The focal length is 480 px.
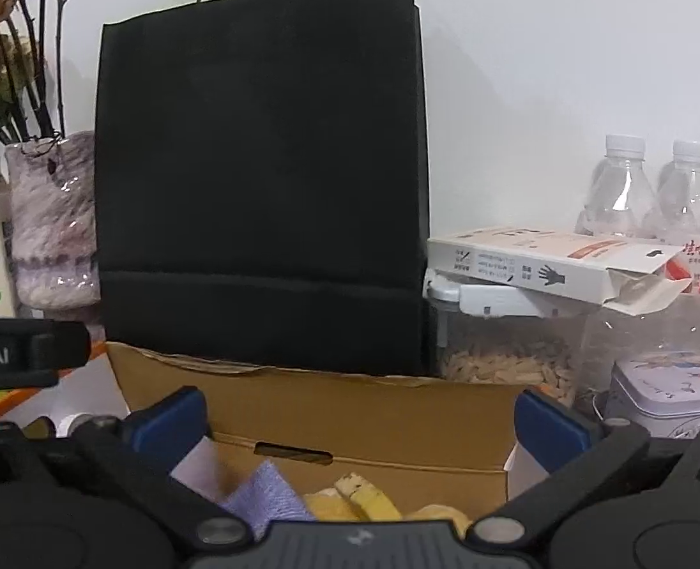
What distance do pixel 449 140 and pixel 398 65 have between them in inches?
5.21

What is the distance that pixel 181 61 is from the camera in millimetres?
284

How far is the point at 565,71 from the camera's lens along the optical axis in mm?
324

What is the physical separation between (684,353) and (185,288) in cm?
37.7

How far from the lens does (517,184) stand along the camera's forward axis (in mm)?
359

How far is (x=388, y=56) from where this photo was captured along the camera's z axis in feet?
0.794

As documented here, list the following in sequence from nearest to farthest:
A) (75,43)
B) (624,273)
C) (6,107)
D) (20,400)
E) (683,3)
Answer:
(624,273)
(20,400)
(683,3)
(6,107)
(75,43)

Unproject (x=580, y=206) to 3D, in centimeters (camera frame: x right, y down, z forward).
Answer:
(18.8, -6.3, 35.2)

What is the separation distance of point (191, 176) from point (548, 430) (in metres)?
0.271

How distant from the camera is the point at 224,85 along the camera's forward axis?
280 millimetres

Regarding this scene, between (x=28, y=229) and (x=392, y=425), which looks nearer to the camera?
(x=392, y=425)

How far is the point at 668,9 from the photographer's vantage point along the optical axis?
28.2 centimetres

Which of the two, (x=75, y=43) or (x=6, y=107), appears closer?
(x=6, y=107)

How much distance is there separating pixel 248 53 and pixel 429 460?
0.939 ft

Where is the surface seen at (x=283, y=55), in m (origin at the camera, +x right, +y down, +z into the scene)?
(-0.041, -0.139, 0.263)

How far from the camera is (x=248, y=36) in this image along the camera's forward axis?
0.268 meters

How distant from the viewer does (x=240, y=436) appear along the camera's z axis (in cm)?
32.6

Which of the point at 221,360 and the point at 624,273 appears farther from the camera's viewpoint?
the point at 221,360

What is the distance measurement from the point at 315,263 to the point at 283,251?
0.023 m

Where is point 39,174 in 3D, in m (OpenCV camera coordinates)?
(-0.252, -0.088, 0.317)

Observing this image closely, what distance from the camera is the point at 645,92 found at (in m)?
0.310

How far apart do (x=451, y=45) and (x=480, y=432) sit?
0.290 metres

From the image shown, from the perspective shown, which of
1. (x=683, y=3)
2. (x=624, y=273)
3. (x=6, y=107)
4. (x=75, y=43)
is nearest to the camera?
(x=624, y=273)
